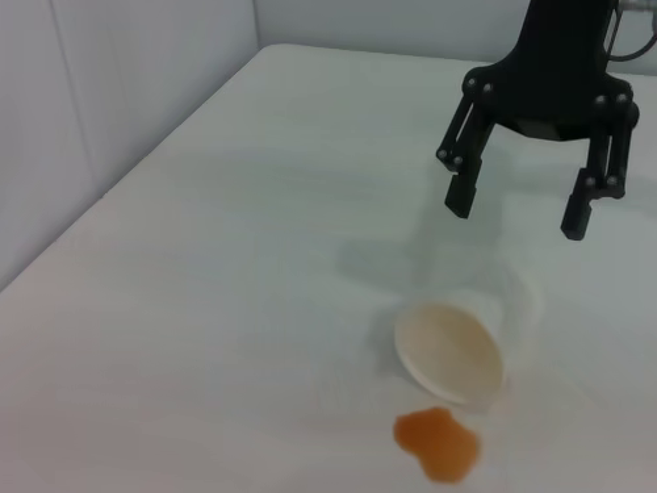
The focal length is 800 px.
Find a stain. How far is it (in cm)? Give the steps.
Pixel: (446, 448)
Endpoints: (410, 414), (468, 472)
Span in the image = √((468 − 410)² + (472 − 414)²) = 82 px
Actual span ≈ 5.0 cm
Distance from the camera = focal length × actual span ÷ span in the image = 800 × 5.0 ÷ 82 = 48.8 cm
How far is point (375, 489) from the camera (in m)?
0.439
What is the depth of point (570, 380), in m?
0.512
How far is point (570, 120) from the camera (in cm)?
43.8
